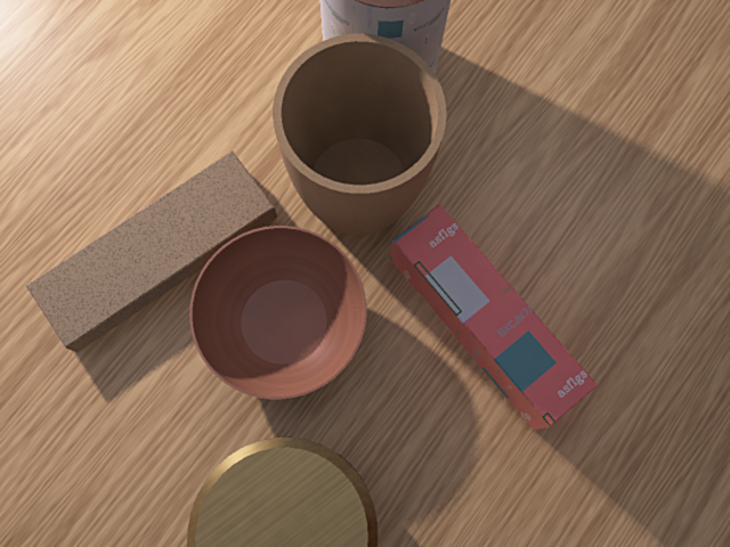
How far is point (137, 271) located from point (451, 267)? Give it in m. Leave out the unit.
0.17

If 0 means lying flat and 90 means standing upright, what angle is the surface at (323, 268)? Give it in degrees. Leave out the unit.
49

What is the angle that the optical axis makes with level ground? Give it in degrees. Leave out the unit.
76

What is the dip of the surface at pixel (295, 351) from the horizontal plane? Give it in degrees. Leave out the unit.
0

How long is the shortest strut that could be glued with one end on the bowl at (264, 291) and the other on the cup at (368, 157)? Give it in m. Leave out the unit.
0.01

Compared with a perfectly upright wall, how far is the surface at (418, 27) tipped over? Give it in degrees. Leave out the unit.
0

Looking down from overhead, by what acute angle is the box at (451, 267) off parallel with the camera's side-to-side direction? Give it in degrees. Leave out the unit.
51

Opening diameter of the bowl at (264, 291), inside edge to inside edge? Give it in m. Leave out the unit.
0.09

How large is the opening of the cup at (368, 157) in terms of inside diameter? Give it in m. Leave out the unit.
0.07

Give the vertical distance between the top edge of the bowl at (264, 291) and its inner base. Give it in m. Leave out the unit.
0.03

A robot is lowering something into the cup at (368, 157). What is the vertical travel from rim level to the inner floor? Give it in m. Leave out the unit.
0.09

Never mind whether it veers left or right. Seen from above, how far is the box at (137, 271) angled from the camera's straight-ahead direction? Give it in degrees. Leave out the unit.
51

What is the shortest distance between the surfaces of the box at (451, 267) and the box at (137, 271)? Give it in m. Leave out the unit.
0.07

